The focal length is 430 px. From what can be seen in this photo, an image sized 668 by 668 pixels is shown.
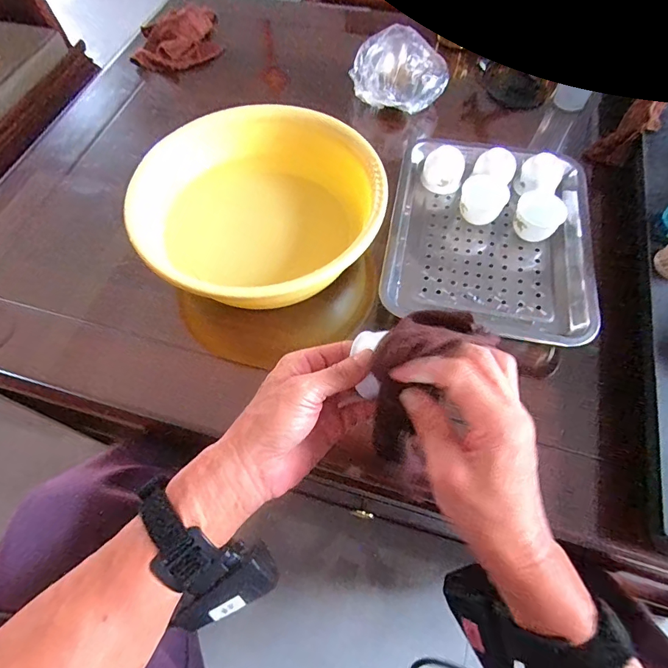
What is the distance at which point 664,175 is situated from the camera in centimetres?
56.0

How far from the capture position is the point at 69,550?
0.337m

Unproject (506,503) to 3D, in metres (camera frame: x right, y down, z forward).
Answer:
(0.102, 0.100, 0.252)

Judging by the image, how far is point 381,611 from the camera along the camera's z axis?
2.724ft

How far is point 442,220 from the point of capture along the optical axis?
0.553 m

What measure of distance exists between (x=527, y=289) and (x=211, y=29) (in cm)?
75.2

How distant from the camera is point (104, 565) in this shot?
0.268 m

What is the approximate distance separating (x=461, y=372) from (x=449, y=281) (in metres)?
0.266

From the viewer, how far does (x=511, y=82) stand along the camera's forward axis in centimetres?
72.3

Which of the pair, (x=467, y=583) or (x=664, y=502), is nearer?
(x=467, y=583)

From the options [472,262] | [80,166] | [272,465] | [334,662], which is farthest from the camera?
[334,662]

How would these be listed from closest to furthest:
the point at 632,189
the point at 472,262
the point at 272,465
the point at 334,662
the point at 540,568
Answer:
the point at 540,568
the point at 272,465
the point at 472,262
the point at 632,189
the point at 334,662

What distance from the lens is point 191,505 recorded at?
28.4cm

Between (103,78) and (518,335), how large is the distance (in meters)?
0.812

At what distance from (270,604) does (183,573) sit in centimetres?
68.8

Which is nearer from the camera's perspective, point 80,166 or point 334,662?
point 80,166

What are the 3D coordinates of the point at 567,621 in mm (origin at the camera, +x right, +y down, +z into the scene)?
(131, 162, 240)

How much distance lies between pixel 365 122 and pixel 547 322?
463 millimetres

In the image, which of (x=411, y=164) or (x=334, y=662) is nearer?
(x=411, y=164)

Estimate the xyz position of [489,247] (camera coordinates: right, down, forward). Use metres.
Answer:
(0.194, -0.109, 0.534)

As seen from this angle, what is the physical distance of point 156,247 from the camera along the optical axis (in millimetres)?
489

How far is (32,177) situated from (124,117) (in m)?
0.182

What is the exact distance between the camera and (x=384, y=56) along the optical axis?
64.3 cm
